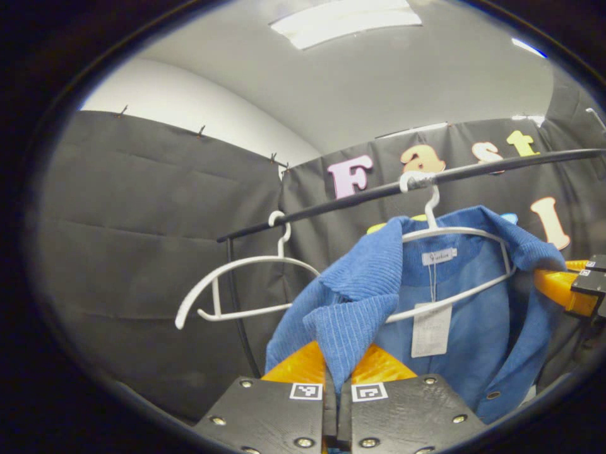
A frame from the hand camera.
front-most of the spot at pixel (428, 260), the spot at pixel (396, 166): The spot at pixel (428, 260)
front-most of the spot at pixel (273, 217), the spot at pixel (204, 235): The spot at pixel (273, 217)
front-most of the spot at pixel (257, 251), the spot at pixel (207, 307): The spot at pixel (207, 307)
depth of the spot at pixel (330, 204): 32.0cm
